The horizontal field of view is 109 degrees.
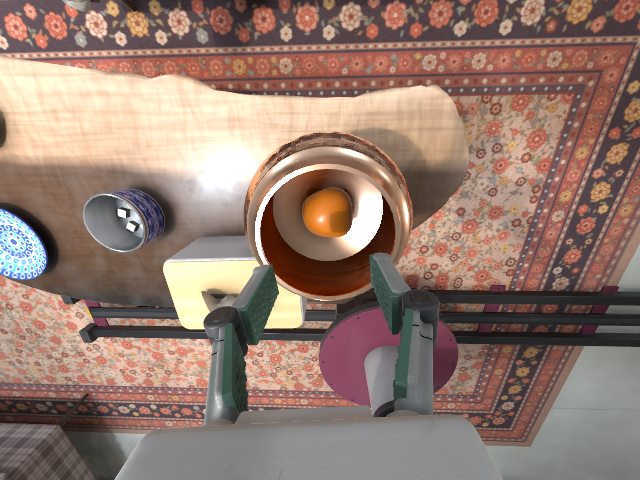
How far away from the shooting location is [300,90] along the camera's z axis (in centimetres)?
72.6

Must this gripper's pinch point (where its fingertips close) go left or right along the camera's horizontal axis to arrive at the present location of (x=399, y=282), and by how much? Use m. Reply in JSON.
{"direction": "right", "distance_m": 0.040}

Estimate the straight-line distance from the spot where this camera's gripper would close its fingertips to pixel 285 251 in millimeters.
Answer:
165

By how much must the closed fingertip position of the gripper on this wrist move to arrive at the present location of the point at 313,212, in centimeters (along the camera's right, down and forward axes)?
(-0.9, -6.0, 11.9)

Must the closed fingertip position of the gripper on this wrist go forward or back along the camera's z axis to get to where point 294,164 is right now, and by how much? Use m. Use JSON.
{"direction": "forward", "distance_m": 0.042}

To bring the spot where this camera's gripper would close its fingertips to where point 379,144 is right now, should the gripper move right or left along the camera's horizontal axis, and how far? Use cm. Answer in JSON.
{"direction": "right", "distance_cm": 9.8}

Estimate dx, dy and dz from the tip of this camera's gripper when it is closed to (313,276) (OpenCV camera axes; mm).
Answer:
(-10, 21, 152)

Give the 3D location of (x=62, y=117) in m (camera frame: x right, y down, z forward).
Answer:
(-0.433, -0.206, 0.387)

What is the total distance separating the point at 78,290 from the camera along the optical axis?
0.517 m

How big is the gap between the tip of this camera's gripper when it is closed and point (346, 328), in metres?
0.649

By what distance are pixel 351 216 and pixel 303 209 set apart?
0.198ft

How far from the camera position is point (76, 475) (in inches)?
47.81

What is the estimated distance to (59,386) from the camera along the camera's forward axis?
1286mm

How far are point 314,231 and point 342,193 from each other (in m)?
0.058

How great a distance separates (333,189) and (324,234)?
0.184ft

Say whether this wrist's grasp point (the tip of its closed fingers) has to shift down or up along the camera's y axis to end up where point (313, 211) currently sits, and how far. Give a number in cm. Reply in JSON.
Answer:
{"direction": "up", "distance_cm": 6.2}

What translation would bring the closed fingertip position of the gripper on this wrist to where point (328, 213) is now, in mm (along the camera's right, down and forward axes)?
(8, -59, 113)

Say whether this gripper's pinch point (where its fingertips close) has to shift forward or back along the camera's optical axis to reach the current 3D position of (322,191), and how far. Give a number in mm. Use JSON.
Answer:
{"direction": "forward", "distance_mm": 124}

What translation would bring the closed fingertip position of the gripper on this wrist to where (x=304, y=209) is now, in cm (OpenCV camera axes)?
(-2.1, -6.5, 12.9)

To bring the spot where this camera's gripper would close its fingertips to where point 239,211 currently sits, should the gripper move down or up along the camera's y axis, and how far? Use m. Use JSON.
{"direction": "up", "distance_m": 0.082}
